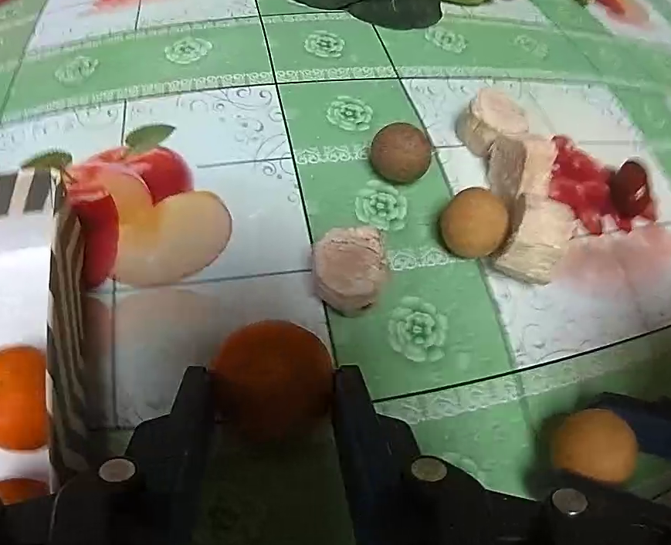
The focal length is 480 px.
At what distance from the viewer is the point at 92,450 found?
0.117 metres

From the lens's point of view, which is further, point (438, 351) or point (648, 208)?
point (648, 208)

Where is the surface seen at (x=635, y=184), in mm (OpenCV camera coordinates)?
(132, -36, 175)

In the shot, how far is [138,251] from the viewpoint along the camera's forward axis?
152mm

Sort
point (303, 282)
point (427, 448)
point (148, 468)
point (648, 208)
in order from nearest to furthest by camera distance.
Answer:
point (148, 468)
point (427, 448)
point (303, 282)
point (648, 208)

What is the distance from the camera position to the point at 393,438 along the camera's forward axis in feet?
0.309

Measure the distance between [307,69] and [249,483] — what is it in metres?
0.174

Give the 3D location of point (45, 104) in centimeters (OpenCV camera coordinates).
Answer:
(-13.4, -7.9, 18.3)

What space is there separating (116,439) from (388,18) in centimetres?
23.5

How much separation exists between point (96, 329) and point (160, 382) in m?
0.029

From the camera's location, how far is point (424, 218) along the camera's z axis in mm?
171

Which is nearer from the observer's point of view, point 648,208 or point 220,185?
point 220,185

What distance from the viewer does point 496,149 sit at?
176 millimetres

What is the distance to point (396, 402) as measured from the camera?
13.8 cm

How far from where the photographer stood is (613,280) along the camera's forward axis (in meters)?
0.168

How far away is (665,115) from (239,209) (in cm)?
26.5

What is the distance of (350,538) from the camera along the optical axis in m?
0.117

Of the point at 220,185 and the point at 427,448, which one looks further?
the point at 220,185

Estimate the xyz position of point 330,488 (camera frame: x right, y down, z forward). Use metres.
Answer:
(0.000, 0.060, 0.124)

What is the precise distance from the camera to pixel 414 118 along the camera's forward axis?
0.197 meters

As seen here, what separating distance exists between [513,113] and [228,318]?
5.52 inches

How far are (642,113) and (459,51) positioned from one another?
0.394 ft

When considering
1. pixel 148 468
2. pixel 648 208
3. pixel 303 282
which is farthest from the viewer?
pixel 648 208
